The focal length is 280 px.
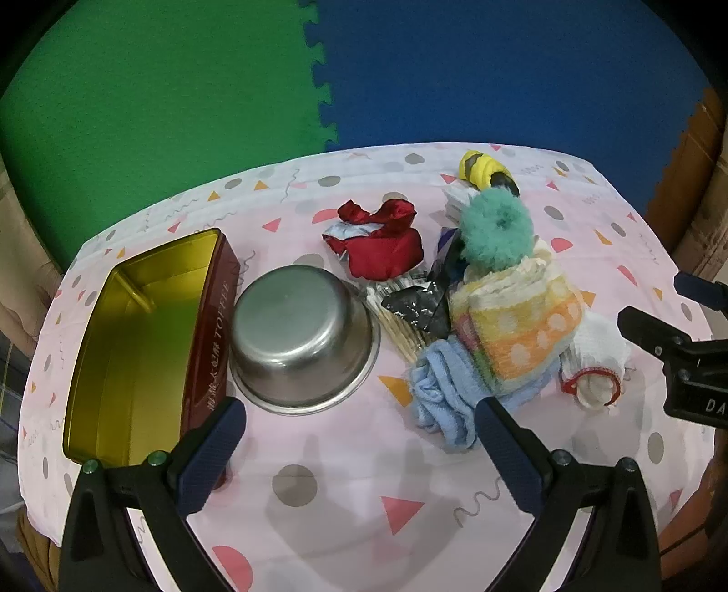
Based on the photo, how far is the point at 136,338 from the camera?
0.793 feet

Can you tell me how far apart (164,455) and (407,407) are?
0.510 ft

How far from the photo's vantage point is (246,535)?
0.136 meters

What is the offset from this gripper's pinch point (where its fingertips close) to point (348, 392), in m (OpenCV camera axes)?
(-0.007, 0.021, 0.064)

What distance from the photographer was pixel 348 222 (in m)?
0.269

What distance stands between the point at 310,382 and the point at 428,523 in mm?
123

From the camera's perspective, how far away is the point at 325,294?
19.4 centimetres

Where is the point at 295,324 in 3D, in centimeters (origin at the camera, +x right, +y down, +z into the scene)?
(-4.2, 0.7, 18.3)

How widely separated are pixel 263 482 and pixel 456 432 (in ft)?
0.435

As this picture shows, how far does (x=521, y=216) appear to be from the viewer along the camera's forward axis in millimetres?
208

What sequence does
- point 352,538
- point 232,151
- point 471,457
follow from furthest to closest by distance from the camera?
1. point 232,151
2. point 471,457
3. point 352,538

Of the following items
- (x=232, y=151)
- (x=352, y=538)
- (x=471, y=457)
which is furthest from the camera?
(x=232, y=151)

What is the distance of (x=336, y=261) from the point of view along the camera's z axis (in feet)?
0.883

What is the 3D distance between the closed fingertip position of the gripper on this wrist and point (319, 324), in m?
0.064

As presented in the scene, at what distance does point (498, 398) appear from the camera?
0.488 feet

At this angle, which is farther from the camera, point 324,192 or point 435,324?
point 324,192

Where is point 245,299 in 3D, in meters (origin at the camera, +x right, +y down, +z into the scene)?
(-0.086, -0.011, 0.199)

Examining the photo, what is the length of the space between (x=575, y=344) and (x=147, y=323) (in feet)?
1.376

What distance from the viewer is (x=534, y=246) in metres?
0.218

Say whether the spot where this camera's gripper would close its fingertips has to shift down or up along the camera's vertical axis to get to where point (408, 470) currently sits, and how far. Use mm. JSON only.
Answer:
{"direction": "down", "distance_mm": 66}

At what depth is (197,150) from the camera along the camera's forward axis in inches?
14.43

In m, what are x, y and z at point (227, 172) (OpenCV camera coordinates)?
(-0.234, -0.253, 0.413)

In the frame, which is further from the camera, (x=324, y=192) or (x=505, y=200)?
(x=324, y=192)

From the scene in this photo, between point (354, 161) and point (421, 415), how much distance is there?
37.2cm

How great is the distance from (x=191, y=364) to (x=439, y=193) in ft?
1.074

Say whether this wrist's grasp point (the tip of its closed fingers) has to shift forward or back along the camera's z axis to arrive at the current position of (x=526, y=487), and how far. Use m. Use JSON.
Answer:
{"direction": "back", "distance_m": 0.071}

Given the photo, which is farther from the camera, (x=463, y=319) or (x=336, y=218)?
(x=336, y=218)
